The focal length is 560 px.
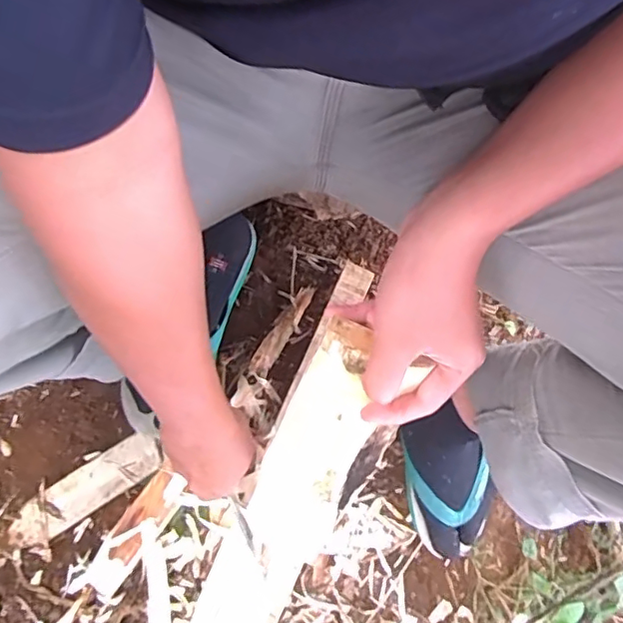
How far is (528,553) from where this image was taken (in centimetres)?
67.1

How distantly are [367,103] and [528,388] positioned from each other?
256 mm

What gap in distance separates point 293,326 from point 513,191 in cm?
36.4

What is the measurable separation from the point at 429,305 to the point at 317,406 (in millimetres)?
132

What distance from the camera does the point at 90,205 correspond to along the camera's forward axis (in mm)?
265

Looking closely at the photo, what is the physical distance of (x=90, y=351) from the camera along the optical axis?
478mm

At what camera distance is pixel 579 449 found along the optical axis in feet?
1.336

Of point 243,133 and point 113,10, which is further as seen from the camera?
point 243,133

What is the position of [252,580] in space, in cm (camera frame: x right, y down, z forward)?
(-6.2, 28.3, 59.3)

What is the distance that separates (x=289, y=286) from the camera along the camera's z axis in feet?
2.120

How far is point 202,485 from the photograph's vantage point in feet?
1.686

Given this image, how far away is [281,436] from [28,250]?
241 millimetres

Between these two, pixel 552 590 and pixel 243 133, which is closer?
pixel 243 133

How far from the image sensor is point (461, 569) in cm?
64.5

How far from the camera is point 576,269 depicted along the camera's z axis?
1.064 ft

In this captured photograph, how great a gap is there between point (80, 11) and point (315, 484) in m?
0.393

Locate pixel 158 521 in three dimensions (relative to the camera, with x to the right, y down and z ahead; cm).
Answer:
(-16.0, 22.0, 59.0)

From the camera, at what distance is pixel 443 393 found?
1.186 ft

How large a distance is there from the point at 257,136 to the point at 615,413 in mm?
300

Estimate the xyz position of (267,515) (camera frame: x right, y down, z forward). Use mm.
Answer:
(-44, 202, 559)

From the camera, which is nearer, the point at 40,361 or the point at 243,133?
the point at 243,133

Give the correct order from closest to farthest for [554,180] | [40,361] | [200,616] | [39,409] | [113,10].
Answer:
[113,10] < [554,180] < [40,361] < [200,616] < [39,409]

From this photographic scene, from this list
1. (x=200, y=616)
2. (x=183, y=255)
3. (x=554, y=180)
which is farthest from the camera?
(x=200, y=616)
